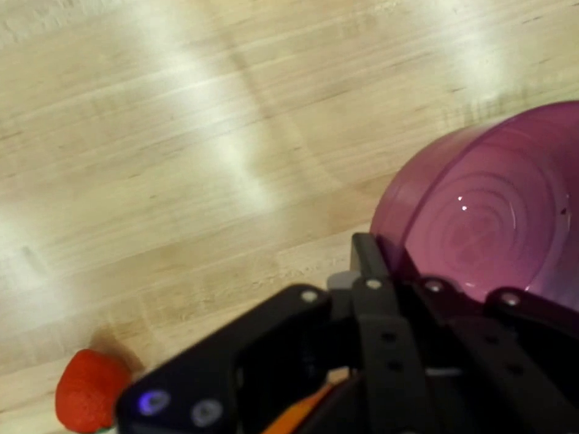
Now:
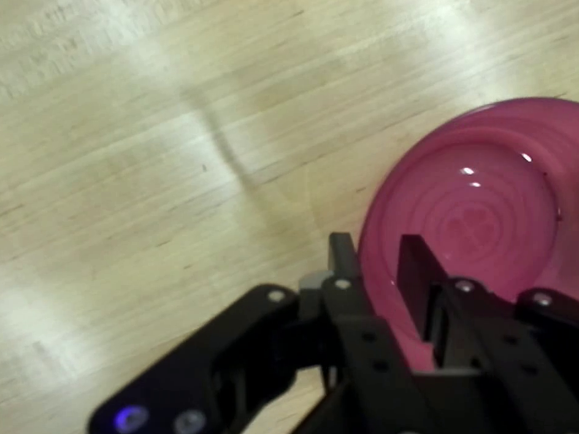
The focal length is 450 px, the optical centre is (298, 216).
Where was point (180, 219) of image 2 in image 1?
[149, 157]
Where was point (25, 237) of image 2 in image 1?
[21, 159]
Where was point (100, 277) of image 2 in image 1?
[81, 199]
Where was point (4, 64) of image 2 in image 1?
[12, 13]
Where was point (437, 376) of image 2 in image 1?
on the gripper
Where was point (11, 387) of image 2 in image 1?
[2, 282]
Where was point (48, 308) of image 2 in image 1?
[36, 220]
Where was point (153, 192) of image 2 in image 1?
[129, 132]
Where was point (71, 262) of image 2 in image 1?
[57, 184]
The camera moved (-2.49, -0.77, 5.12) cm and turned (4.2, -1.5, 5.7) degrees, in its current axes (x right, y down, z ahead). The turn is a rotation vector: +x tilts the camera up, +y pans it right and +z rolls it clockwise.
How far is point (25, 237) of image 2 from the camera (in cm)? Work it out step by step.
Match in image 1: (21, 159)
Lens distortion: small
Without the rotation = (21, 159) rotated by (-4.2, 1.5, -5.7) degrees = (36, 219)
Shift in y = 219 − 237 = -18 px
Pixels from centre = 219 − 216 = 3 px
Depth = (focal length × move down − pixels from centre × move ahead) ÷ shift = (450 × (-0.77) − 3 × 5.12) ÷ (-18) = (-346.5 − 15.36) ÷ (-18) = -361.86 ÷ (-18) = 20.1 cm
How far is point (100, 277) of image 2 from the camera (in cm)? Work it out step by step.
Match in image 1: (81, 199)
Lens distortion: small
Without the rotation = (81, 199) rotated by (-4.2, 1.5, -5.7) degrees = (96, 253)
Shift in y = 253 − 277 = -24 px
Pixels from centre = 253 − 216 = 37 px
Depth = (focal length × move down − pixels from centre × move ahead) ÷ shift = (450 × (-0.77) − 37 × 5.12) ÷ (-24) = (-346.5 − 189.44) ÷ (-24) = -535.94 ÷ (-24) = 22.3 cm
